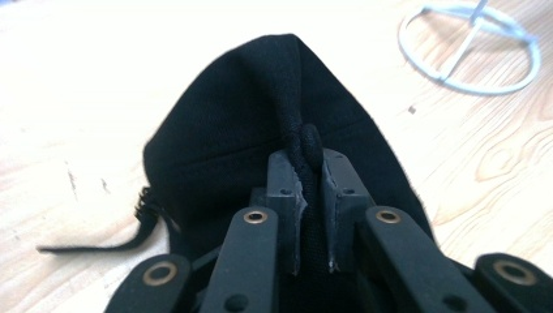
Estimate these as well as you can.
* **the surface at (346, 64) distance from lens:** 28 cm
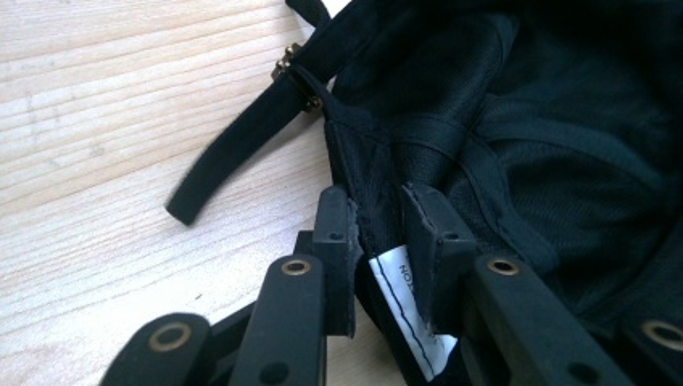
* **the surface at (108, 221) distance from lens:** 13 cm
